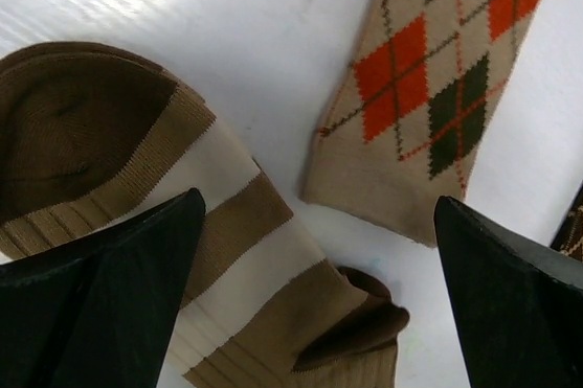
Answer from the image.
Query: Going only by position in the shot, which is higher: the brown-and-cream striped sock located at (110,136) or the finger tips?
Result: The brown-and-cream striped sock located at (110,136).
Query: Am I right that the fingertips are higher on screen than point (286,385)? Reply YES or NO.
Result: YES.
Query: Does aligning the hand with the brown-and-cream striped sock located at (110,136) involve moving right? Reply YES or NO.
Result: NO.
